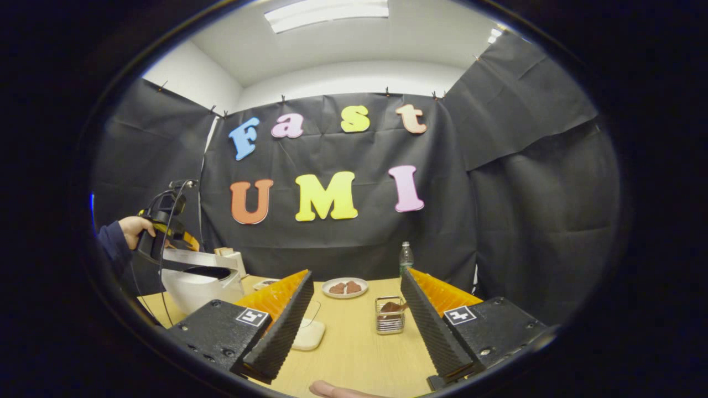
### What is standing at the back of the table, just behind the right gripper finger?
It is a clear bottle.

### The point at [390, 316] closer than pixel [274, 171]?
yes

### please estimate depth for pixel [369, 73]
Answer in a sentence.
The camera is separated from pixel [369, 73] by 131.0 cm.

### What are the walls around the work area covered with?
Black fabric-like sheets

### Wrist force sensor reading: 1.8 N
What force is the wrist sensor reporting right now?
The wrist sensor is reporting a force of 1.8 N.

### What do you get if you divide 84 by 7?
84 divided by 7 is 12.

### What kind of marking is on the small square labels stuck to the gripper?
Black-and-white square marker patterns

